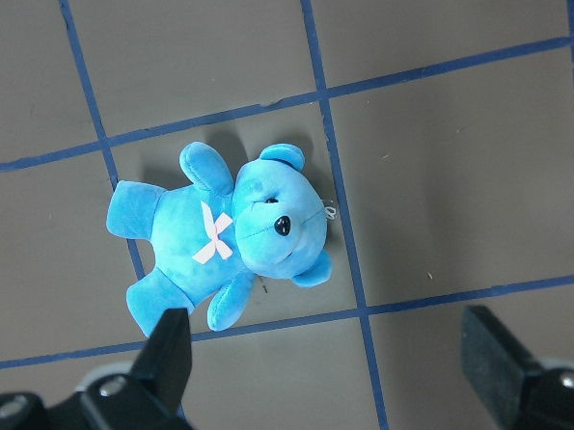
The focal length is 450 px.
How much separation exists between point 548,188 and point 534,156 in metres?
0.04

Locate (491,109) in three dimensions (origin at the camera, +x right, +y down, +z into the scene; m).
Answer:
(0.198, -0.102, 0.430)

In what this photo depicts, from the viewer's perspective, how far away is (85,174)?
0.48 metres

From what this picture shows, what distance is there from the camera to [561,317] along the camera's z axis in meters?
0.45

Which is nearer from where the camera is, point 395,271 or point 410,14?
point 410,14

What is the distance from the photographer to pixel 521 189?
1.440ft

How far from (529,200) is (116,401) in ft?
1.46

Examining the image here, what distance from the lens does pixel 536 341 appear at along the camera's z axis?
0.46 m

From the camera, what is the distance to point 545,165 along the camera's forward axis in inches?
17.05

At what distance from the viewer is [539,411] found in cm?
9.7

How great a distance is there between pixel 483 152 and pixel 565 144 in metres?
0.08

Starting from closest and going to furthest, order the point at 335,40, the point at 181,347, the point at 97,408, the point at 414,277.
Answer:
the point at 97,408, the point at 181,347, the point at 335,40, the point at 414,277

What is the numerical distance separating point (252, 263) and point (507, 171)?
0.27 metres

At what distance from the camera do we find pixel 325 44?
1.426ft

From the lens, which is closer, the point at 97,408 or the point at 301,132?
the point at 97,408

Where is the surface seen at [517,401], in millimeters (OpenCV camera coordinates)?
(56, 45, 108)

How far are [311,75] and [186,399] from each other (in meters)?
0.38

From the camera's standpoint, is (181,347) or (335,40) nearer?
(181,347)

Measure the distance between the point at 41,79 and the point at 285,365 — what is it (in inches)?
15.89

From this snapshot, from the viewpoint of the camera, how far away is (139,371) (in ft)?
0.37

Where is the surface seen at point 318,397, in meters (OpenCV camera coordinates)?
(0.035, 0.202, 0.495)

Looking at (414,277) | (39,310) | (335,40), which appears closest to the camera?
(335,40)

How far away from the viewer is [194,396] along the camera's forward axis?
511mm
